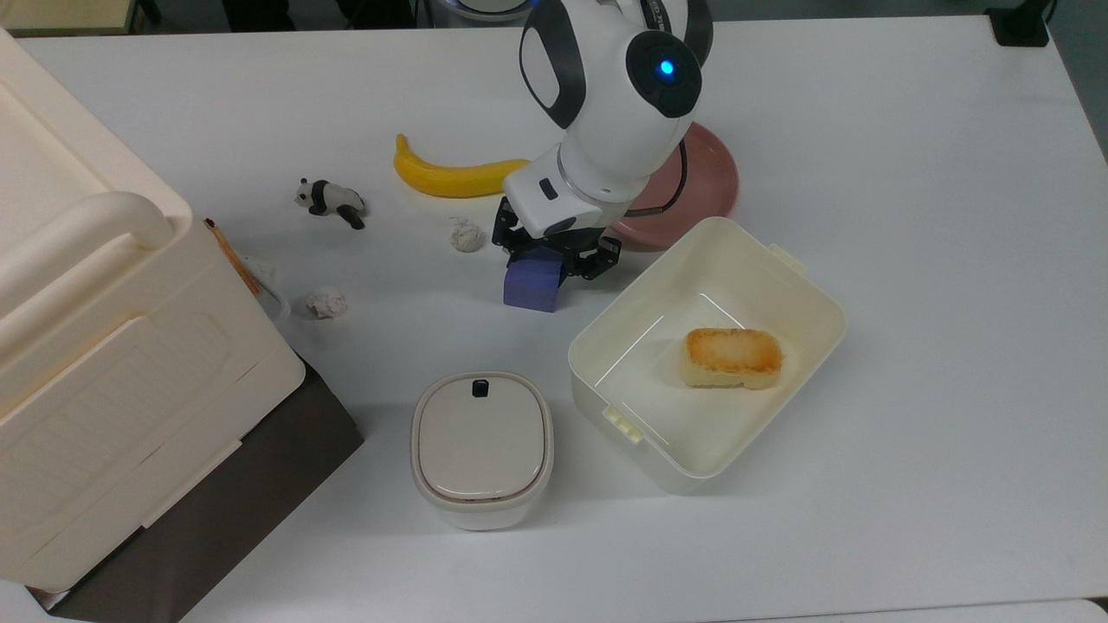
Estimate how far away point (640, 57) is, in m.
0.59
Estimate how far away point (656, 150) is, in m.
0.62
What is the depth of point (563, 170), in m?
0.69
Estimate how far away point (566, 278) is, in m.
0.89
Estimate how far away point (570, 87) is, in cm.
63.5
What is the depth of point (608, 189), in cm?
67.9
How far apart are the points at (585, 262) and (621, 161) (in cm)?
24.4
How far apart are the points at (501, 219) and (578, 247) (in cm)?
9.1
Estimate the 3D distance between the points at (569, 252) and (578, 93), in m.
0.22
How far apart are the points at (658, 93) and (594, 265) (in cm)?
28.5
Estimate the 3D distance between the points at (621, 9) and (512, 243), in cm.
29.1
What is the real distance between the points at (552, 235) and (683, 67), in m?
0.23
